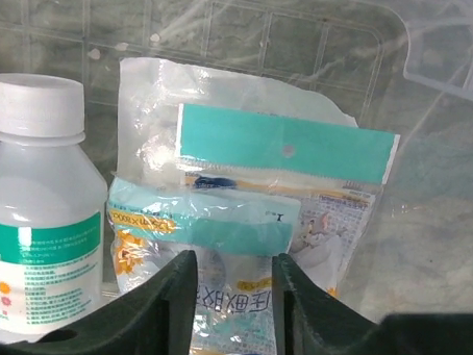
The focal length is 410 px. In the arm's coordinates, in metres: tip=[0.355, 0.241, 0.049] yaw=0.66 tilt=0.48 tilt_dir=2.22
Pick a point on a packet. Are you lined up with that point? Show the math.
Packet: at (331, 168)
Going straight down, the gripper lands at: (242, 255)
Offset right in the image ≈ 0.033 m
Offset up in the image ≈ 0.029 m
Image right, in the arm's axes = (cos(yaw), sin(yaw)) = (cos(0.66), sin(0.66)) = (0.790, 0.613)
Image up, in the arm's axes = (-sin(yaw), cos(yaw)) = (-0.613, 0.790)
Move = offset right × image right + offset up × image up = 0.033 × (0.790, 0.613) + 0.029 × (-0.613, 0.790) = (0.008, 0.043) m
New position = tip + move = (0.355, 0.241) + (0.008, 0.043) = (0.363, 0.284) m
Length of the move = √(0.008² + 0.043²) = 0.044 m
Lined up (within 0.02 m)? 0.044 ≥ 0.02, so no
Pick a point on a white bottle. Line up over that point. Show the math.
White bottle: at (38, 192)
Going straight down, the gripper lands at: (242, 255)
Offset right in the image ≈ -0.066 m
Offset up in the image ≈ 0.027 m
Image right, in the arm's axes = (cos(yaw), sin(yaw)) = (cos(0.66), sin(0.66)) = (0.790, 0.613)
Image up, in the arm's axes = (-sin(yaw), cos(yaw)) = (-0.613, 0.790)
Move = offset right × image right + offset up × image up = -0.066 × (0.790, 0.613) + 0.027 × (-0.613, 0.790) = (-0.069, -0.019) m
New position = tip + move = (0.355, 0.241) + (-0.069, -0.019) = (0.286, 0.222) m
Length of the move = √((-0.069)² + (-0.019)²) = 0.072 m
Lined up before moving (within 0.02 m)? 0.072 ≥ 0.02, so no
